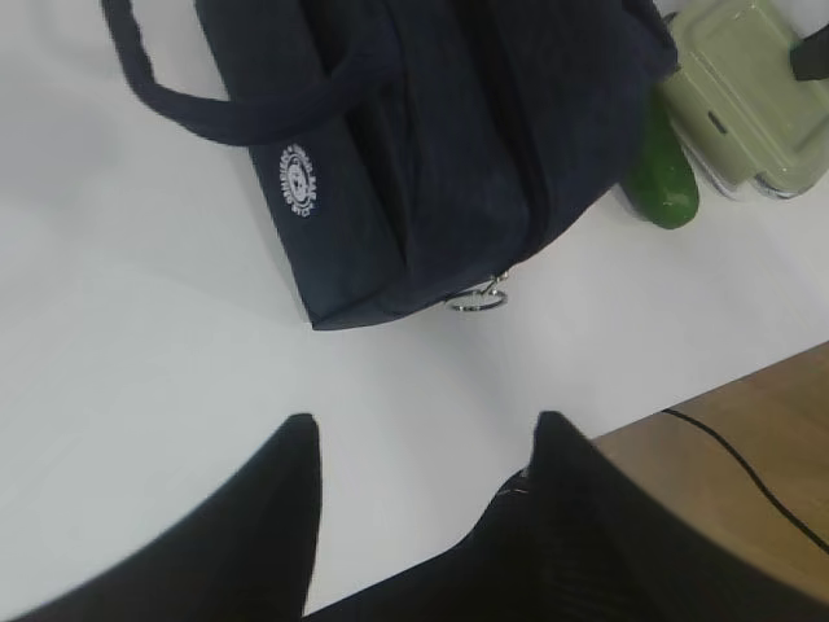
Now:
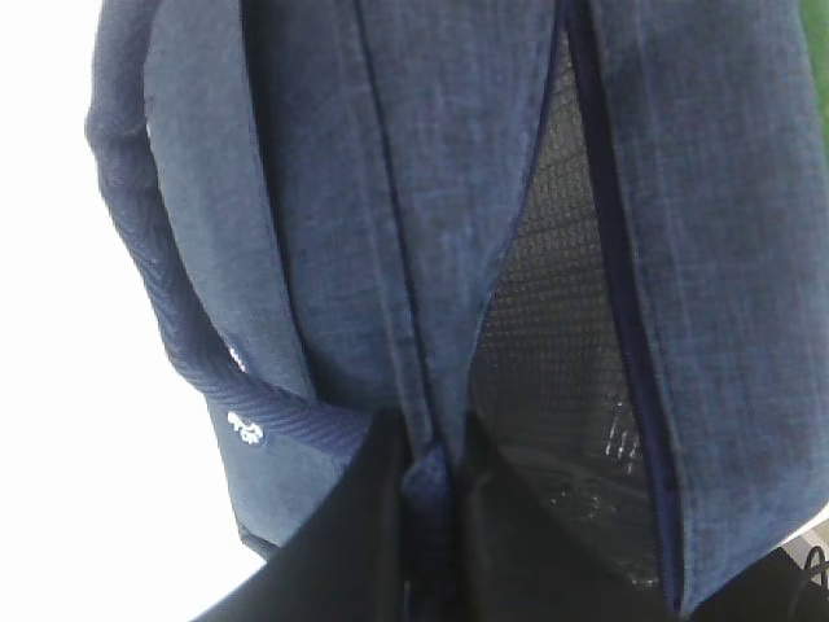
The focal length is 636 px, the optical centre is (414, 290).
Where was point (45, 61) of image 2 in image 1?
out of view
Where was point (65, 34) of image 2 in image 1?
out of view
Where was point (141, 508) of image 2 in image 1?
[35, 288]
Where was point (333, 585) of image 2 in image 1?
on the gripper
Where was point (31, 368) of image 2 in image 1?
out of view
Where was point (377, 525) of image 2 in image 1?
on the gripper
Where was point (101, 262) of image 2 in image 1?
[57, 79]
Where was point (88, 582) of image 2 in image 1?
out of view
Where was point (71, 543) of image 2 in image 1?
out of view
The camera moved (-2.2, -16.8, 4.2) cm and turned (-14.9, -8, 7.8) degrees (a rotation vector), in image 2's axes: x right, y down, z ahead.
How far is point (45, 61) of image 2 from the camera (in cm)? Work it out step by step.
Same point in image 1: out of view, so can't triangulate
Depth by eye ≈ 29.2 cm
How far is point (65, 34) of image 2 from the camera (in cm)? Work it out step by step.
Same point in image 1: out of view, so can't triangulate
Depth by eye ≈ 29.2 cm
